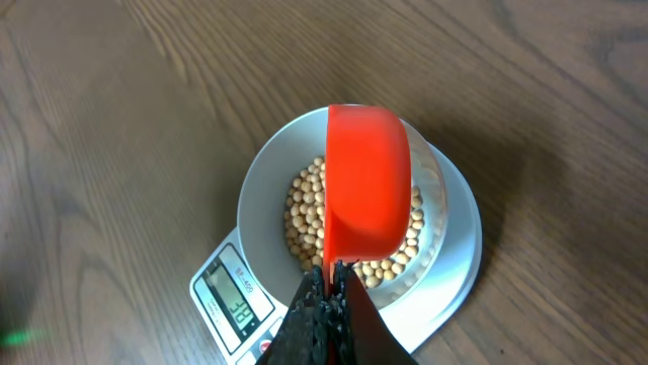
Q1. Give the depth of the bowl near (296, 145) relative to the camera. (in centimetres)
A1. The bowl near (296, 145) sits about 21.3cm away.

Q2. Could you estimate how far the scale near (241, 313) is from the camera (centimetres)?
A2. Somewhere near 25.3cm.

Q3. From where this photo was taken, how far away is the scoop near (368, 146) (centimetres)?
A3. 9.9cm from the camera.

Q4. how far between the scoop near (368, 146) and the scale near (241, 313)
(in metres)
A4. Roughly 0.205m in a straight line.

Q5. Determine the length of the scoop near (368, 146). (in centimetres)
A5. Roughly 5.0cm.

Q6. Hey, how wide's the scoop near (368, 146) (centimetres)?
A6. Somewhere near 2.6cm.

